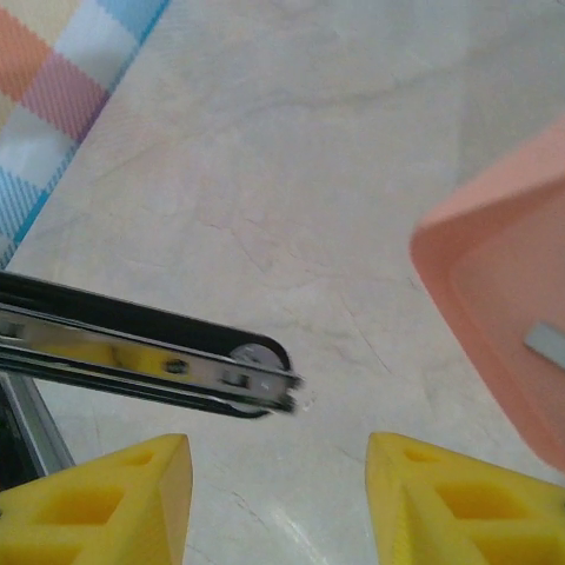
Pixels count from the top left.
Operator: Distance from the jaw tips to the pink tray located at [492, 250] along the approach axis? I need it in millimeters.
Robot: Around 156 millimeters.
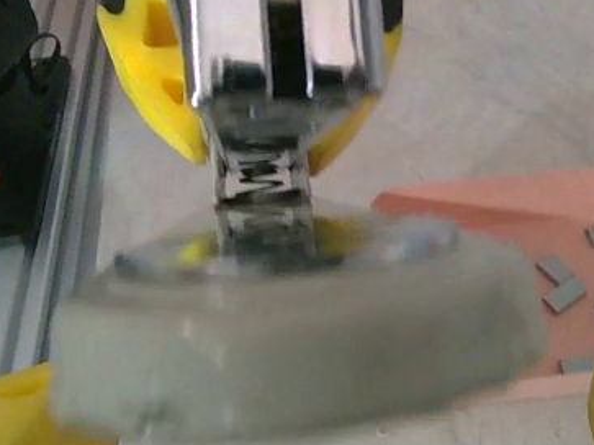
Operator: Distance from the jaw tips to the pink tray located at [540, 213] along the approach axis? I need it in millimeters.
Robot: Around 297 millimeters.
